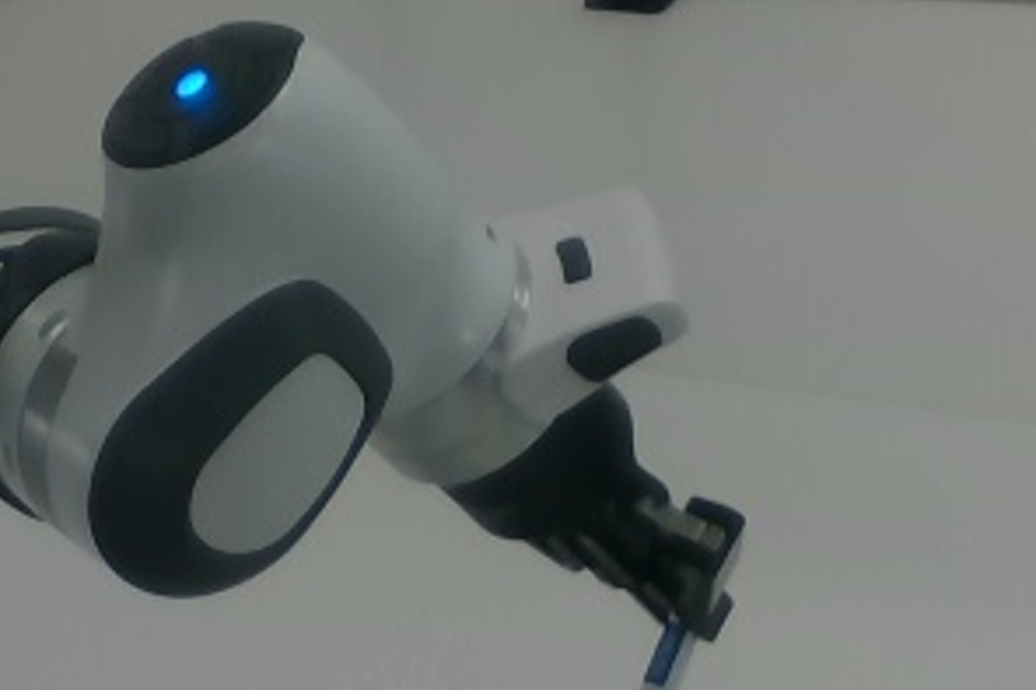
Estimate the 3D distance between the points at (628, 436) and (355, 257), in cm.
16.9
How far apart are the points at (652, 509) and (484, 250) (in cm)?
14.2
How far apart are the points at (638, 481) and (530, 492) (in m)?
0.050
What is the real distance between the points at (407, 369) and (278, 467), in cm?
6.8
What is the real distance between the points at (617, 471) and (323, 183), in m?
0.193
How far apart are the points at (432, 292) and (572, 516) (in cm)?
13.0
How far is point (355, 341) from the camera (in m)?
0.675
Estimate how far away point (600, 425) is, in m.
0.776
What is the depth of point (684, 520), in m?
0.799
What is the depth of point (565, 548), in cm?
85.1
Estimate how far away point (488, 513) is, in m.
0.787
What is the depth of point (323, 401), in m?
0.665
